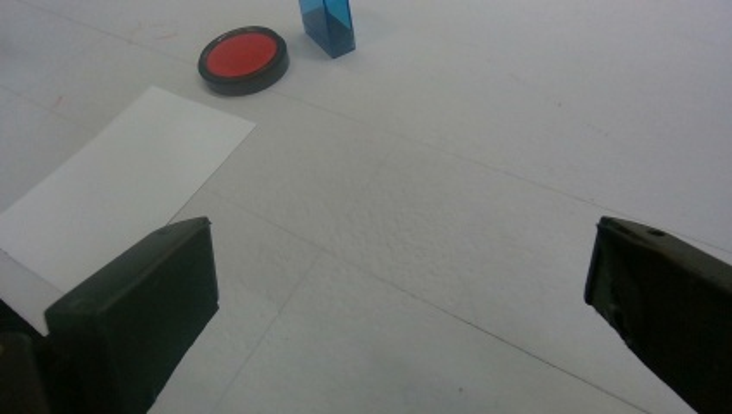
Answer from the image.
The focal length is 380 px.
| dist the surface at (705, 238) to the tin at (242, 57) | 31 centimeters |
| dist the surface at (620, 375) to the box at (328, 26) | 27 centimeters |
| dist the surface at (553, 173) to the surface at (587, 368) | 11 centimeters |
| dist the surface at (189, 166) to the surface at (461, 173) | 17 centimeters |
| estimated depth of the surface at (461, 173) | 22 centimeters |
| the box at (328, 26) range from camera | 27 centimeters |
